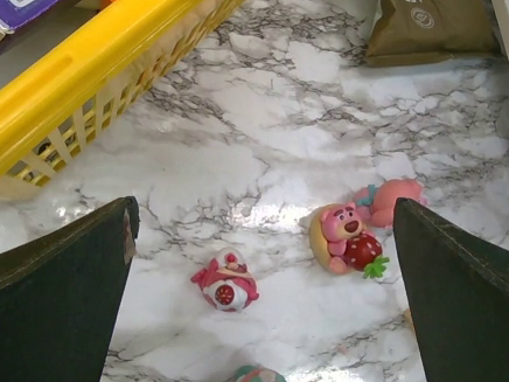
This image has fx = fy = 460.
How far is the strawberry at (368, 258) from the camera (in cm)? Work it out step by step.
Actual size ~ 3.8 cm
Edges: (350, 240), (384, 273)
Size in pixels = sqrt((384 - 350)**2 + (273 - 240)**2) = 47 px
Depth = focal length * actual size / size in pixels = 460 * 3.8 / 47 = 37.2 cm
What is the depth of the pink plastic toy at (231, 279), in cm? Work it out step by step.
Actual size ~ 3.7 cm
Edges: (206, 299), (247, 268)
Size in pixels = sqrt((247 - 206)**2 + (299 - 268)**2) = 51 px
Depth = focal length * actual size / size in pixels = 460 * 3.7 / 51 = 33.4 cm
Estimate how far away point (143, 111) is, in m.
0.385
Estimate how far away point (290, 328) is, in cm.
38.4
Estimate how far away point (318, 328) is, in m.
0.392
